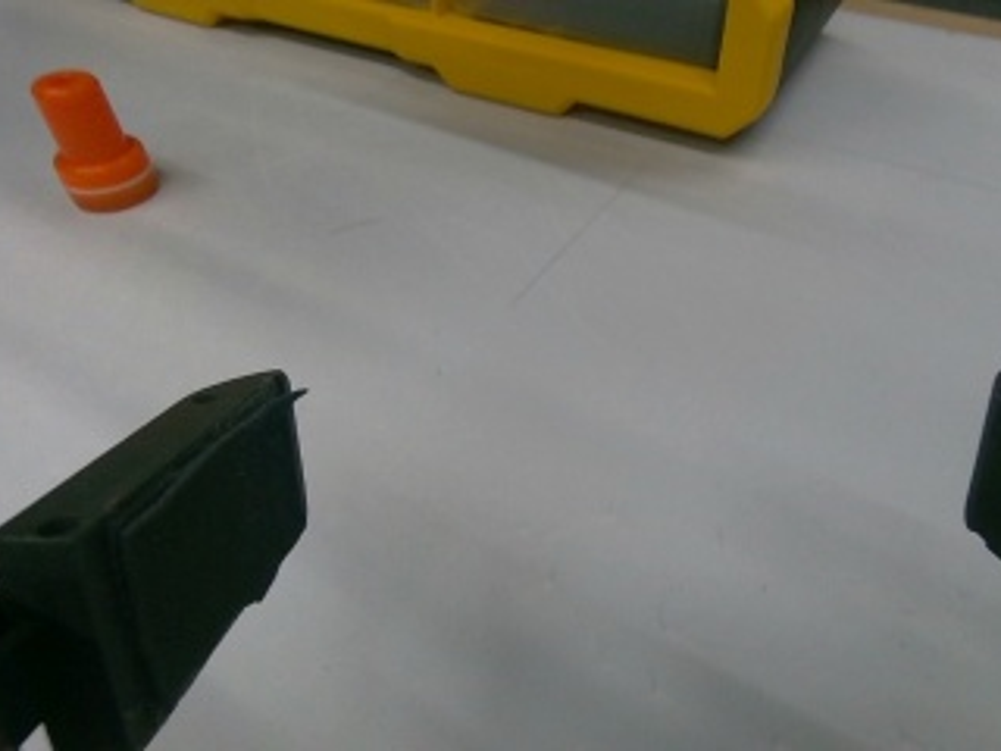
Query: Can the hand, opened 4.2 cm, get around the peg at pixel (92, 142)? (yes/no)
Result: Yes.
